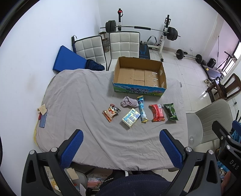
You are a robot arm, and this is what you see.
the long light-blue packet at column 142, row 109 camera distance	519 millimeters.
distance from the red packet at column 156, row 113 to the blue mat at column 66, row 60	937 millimeters.
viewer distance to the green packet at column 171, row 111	481 millimeters.
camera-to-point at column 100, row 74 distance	668 millimeters.
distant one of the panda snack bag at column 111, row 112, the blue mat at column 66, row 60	The blue mat.
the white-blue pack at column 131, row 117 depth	472 millimeters.
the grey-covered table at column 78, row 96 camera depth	578 millimeters.
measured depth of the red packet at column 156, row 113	493 millimeters.
